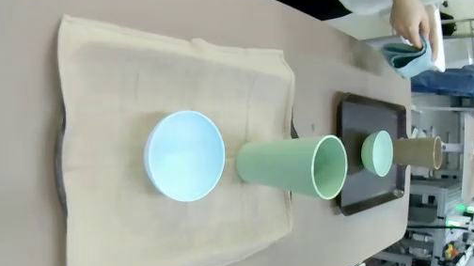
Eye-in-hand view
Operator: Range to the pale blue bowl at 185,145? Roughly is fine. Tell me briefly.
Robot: About 447 mm.
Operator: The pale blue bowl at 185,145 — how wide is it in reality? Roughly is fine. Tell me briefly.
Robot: Close to 109 mm.
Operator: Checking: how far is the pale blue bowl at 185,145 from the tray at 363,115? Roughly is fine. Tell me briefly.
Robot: Just about 525 mm.
